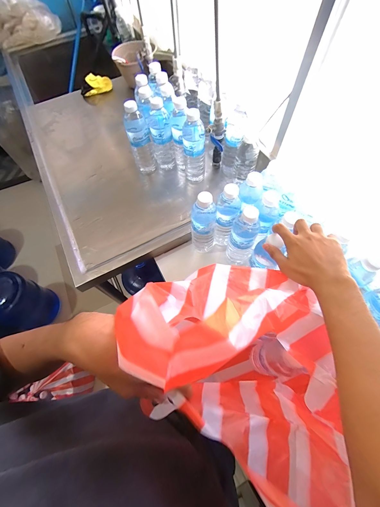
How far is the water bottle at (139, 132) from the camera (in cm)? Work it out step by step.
Endpoints: (127, 100), (150, 173)
Real size ≈ 22.8 cm
Apparent size = √((150 − 127)² + (173 − 100)²) = 77 px
Focal length ≈ 220 px
Depth = focal length × real size / apparent size = 220 × 22.8 / 77 = 65.1 cm
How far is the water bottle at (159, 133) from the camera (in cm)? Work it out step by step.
Endpoints: (154, 96), (167, 170)
Real size ≈ 22.2 cm
Apparent size = √((167 − 154)² + (170 − 96)²) = 75 px
Depth = focal length × real size / apparent size = 220 × 22.2 / 75 = 65.1 cm
